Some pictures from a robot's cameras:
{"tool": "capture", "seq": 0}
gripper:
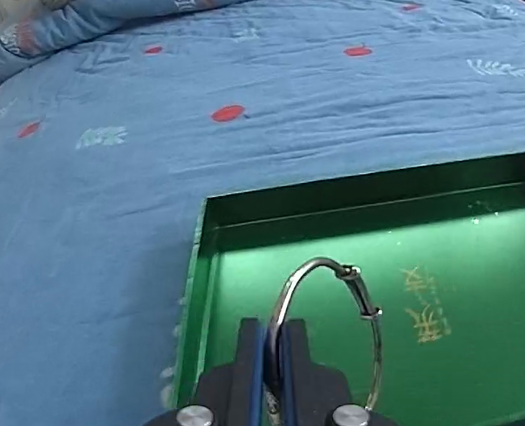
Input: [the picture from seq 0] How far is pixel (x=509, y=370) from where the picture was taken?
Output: 0.222 meters
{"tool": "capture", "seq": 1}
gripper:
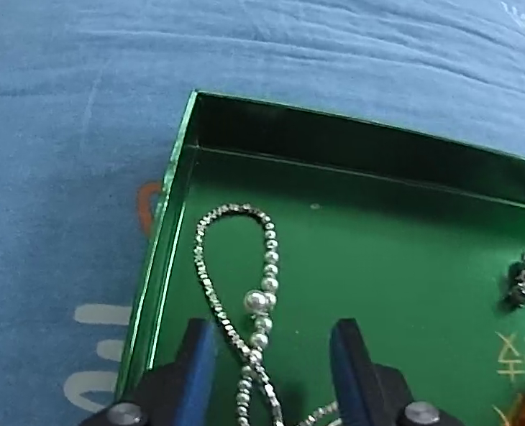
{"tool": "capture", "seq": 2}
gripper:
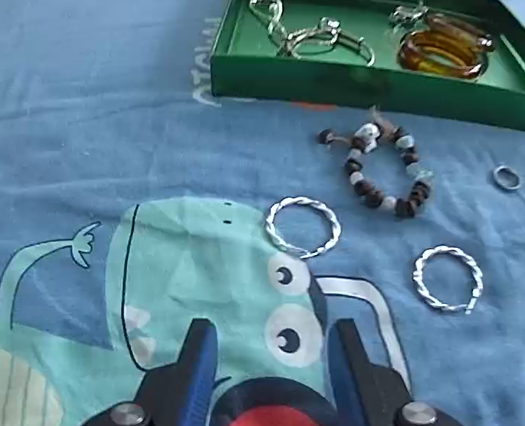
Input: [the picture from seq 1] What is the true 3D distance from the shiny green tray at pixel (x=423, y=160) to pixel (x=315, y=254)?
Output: 0.071 meters
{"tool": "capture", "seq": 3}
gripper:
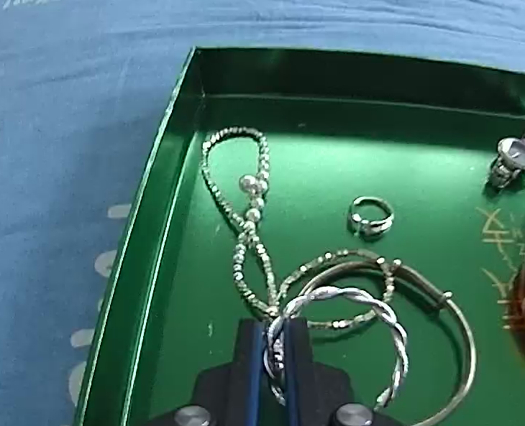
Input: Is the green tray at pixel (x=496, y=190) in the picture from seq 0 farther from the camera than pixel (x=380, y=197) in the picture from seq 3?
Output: yes
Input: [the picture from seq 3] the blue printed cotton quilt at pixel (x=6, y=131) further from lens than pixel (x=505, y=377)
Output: yes
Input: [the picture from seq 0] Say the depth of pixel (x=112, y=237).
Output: 0.397 meters
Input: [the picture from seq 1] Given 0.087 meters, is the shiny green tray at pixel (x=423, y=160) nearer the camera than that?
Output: no
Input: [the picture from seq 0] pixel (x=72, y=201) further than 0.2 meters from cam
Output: yes
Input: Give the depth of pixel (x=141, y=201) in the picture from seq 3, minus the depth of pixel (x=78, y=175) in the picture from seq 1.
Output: -0.028 meters
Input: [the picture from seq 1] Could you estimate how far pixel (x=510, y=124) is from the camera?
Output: 0.264 meters
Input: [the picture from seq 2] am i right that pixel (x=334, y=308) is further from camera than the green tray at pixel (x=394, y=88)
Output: no
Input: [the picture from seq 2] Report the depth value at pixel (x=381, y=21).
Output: 0.404 meters
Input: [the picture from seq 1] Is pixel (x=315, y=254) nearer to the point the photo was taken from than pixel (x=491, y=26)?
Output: yes
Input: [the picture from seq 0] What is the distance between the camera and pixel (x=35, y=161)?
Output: 0.570 meters
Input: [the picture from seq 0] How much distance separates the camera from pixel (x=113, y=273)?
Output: 0.357 meters
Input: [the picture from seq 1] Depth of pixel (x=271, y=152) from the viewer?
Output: 0.197 meters
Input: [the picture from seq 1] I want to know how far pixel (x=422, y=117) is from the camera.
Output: 0.246 meters
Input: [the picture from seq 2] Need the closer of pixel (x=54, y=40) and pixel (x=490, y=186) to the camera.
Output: pixel (x=490, y=186)
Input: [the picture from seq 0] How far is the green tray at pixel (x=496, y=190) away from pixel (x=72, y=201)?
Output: 0.430 meters
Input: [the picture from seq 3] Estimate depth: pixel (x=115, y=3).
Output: 0.345 meters
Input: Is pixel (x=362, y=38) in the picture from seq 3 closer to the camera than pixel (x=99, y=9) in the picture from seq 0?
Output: yes
